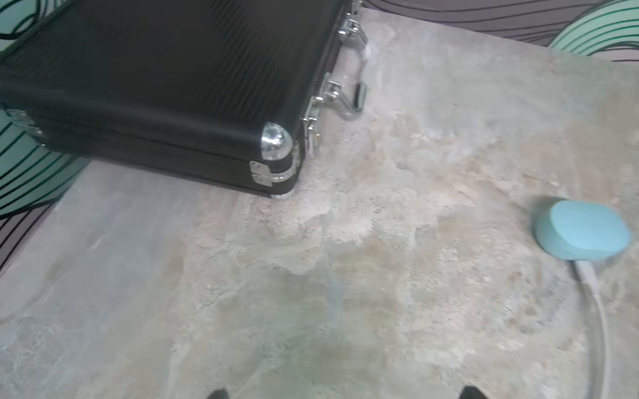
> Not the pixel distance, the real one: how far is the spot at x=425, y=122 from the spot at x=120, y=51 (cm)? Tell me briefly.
Between the spot at x=425, y=122 and the spot at x=120, y=51, the distance is 25.2 cm.
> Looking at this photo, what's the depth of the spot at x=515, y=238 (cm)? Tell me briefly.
The depth of the spot at x=515, y=238 is 22.8 cm.
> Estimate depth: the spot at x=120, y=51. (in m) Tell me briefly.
The spot at x=120, y=51 appears at a camera distance of 0.233 m.
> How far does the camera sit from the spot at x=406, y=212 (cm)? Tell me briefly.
The camera is separated from the spot at x=406, y=212 by 23.9 cm.
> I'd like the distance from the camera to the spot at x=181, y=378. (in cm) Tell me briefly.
The estimated depth of the spot at x=181, y=378 from the camera is 18.1 cm.
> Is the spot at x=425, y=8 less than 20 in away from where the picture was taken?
yes
